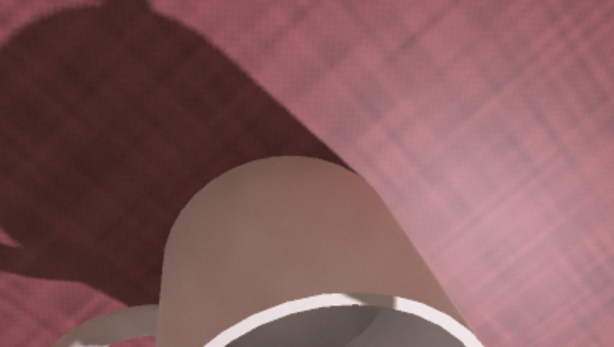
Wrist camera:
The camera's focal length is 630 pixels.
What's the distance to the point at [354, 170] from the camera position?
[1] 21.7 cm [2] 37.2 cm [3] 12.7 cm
1
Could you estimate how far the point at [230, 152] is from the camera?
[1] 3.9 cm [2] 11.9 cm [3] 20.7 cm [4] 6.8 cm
3
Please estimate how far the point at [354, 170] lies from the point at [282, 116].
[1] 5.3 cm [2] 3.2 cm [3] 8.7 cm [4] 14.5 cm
2
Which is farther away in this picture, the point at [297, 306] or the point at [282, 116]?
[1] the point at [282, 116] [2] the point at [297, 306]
1
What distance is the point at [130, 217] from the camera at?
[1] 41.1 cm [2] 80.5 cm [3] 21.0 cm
3
